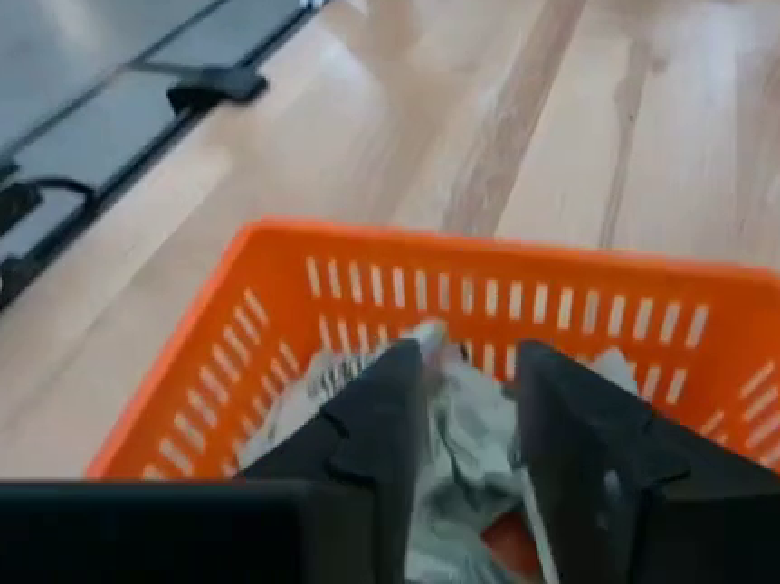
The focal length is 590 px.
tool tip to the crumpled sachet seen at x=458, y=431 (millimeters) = 68
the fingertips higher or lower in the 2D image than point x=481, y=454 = higher
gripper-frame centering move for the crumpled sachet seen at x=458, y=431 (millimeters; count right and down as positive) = (4, 49)
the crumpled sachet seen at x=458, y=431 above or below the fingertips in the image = below
